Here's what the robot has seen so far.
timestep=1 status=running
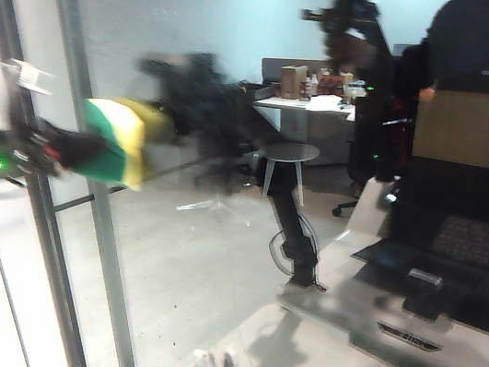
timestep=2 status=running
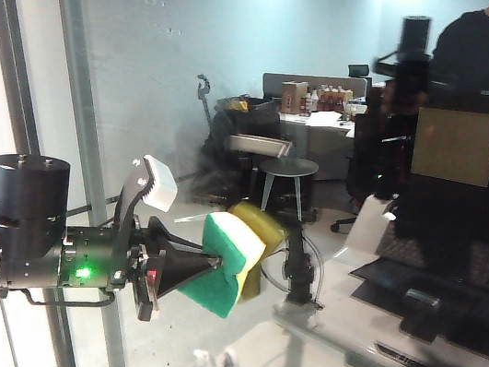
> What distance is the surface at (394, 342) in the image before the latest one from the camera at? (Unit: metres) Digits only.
0.960
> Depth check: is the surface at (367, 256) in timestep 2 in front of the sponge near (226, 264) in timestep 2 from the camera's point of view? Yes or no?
No.
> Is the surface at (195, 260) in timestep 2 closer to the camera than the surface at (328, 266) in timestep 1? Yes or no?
Yes.
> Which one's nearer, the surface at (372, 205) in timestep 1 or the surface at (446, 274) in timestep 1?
surface at (446, 274) in timestep 1
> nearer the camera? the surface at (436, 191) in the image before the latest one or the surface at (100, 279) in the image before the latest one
surface at (100, 279) in the image before the latest one
